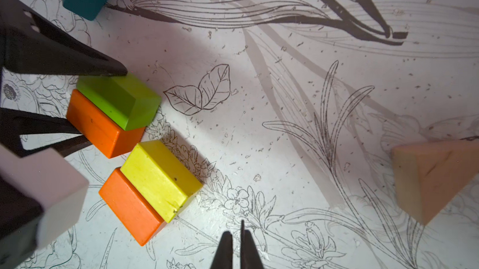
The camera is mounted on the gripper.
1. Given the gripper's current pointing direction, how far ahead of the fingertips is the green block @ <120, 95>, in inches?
~3.6 in.
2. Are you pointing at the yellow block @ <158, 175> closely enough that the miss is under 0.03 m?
No.
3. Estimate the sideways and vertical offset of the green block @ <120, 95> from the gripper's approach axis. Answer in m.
Left 0.092 m, up 0.039 m.
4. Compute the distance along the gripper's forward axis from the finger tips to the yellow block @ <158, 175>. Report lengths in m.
~0.064 m.
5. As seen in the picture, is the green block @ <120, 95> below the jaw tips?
No.
